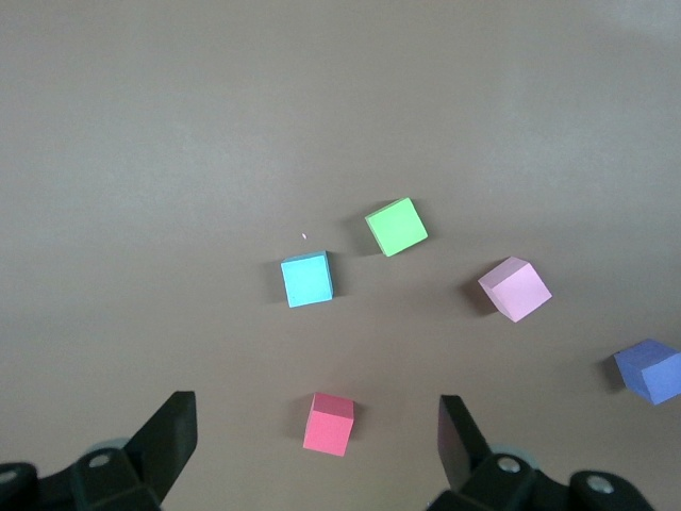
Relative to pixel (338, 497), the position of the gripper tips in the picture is higher.
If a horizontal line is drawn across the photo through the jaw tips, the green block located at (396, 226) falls above it.
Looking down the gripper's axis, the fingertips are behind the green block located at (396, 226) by 39 centimeters.
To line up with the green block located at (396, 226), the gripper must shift right.
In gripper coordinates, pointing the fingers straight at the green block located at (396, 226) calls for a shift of 8 centimeters right and 7 centimeters up.
